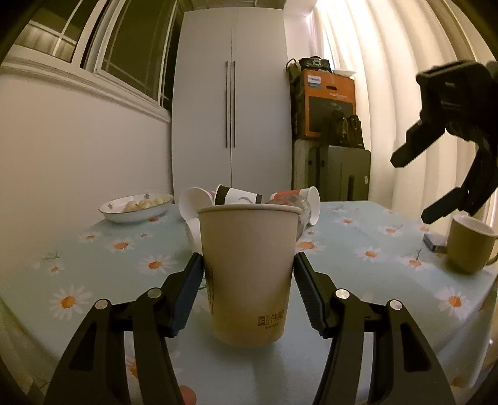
**Question:** Find which of the daisy tablecloth at (368,271) and the tan paper cup at (247,274) lies farther from the camera. Reply in plain English.
**Answer:** Looks like the daisy tablecloth.

